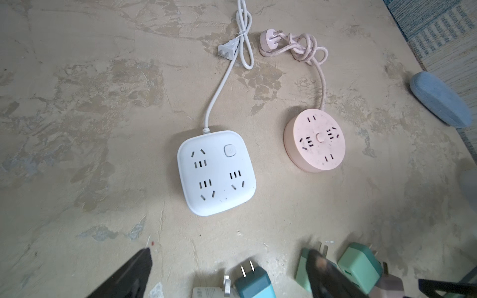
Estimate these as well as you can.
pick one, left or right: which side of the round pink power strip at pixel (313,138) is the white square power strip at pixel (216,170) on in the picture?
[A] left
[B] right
[A] left
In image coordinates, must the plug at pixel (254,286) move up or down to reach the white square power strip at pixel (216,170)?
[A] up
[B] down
[A] up
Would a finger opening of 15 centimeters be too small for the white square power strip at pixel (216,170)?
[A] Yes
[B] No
[B] No
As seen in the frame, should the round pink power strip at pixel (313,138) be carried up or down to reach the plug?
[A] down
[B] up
[A] down
